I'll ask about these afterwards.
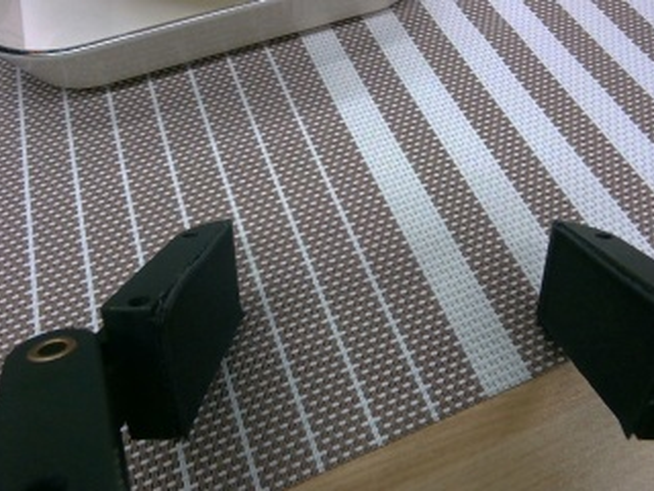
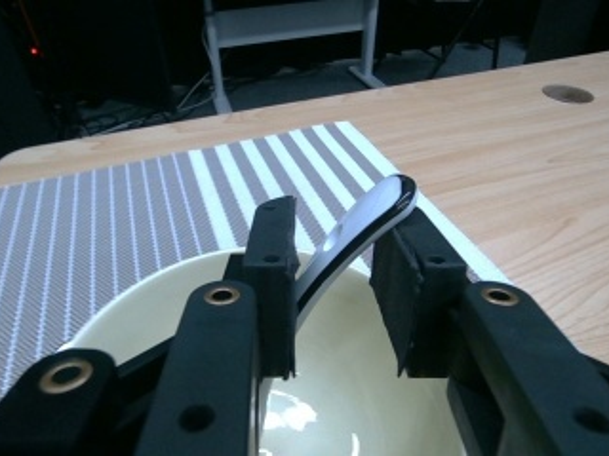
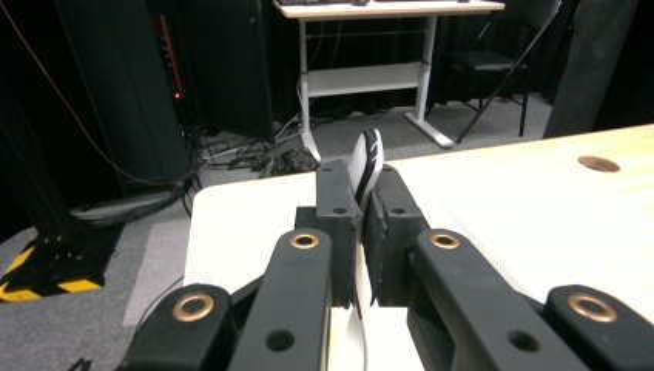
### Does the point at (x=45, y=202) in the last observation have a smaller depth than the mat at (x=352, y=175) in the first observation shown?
Nope

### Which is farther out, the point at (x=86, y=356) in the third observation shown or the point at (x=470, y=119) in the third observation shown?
The point at (x=470, y=119) in the third observation shown

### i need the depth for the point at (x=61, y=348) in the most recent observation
0.959 metres

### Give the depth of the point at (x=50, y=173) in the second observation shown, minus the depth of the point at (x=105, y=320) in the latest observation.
-0.700 metres

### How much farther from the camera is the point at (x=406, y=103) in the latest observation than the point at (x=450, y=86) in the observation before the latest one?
1.940 metres

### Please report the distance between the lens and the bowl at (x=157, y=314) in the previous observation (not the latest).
0.152 metres

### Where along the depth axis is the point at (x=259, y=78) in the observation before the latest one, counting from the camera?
2.164 metres

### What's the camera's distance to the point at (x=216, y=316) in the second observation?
0.068 metres

